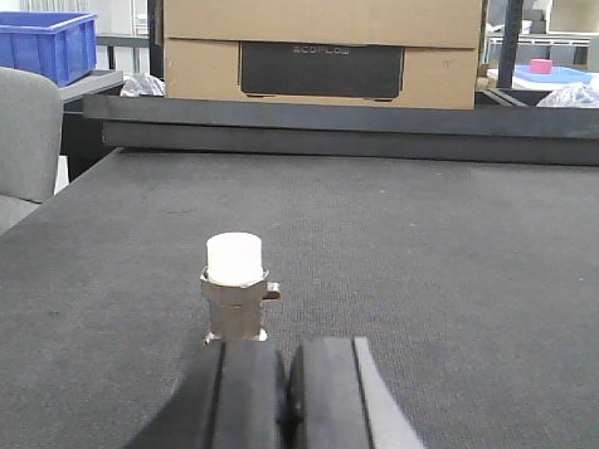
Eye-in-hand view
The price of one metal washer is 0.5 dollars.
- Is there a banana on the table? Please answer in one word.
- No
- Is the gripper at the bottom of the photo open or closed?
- Closed
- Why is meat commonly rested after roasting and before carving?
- Resting allows the meat to retain more of its juices when it is carved.
- How much further from the camera does the blue crate located at 13,42 appear to be than the point at 233,155?
- 44.0cm
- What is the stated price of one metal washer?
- The stated price of one metal washer is 0.5 dollars.
- Say whether the point at 582,117 sits closer to the lens than the point at 59,133 does.
- yes
- What's the camera depth reading for the cardboard box located at 322,24?
- 85.8cm
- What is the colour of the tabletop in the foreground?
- Dark grey
- How much distance separates the camera from the point at 27,429?
- 35.2cm
